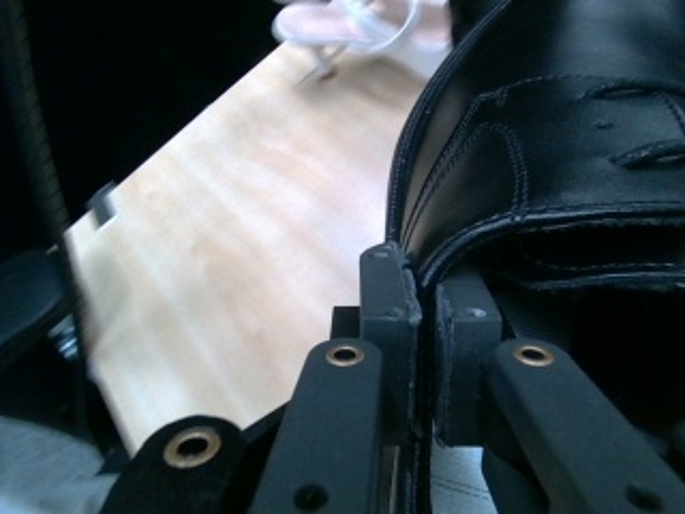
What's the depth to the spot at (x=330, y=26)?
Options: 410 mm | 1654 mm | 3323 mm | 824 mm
410 mm
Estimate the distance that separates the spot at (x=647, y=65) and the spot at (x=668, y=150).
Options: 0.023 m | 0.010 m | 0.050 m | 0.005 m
0.050 m
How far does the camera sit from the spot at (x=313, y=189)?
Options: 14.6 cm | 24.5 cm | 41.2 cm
41.2 cm
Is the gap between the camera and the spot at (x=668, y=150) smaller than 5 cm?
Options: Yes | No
No
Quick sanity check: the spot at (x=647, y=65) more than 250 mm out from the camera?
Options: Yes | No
No
